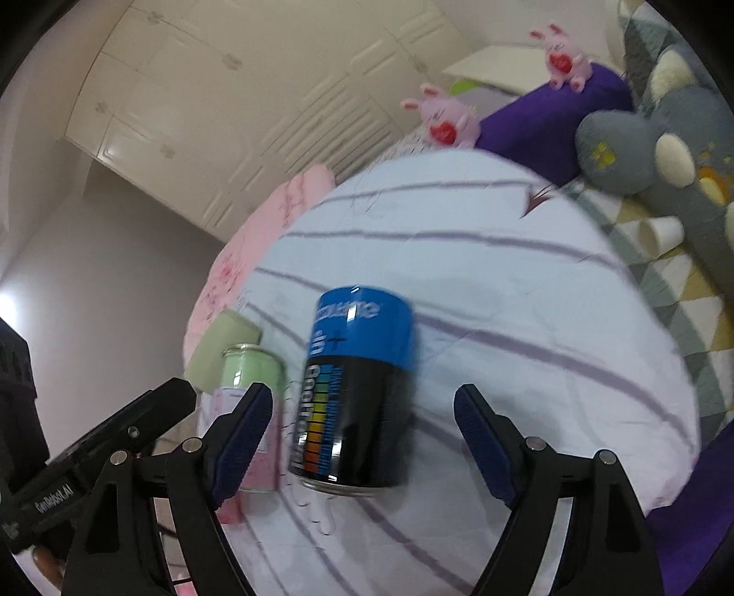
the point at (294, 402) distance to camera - 0.25 metres
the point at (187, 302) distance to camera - 2.67 metres
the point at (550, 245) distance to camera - 0.14 metres
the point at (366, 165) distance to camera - 1.77 metres
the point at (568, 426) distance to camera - 0.10 metres
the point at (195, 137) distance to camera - 1.40 metres
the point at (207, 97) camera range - 1.21 metres
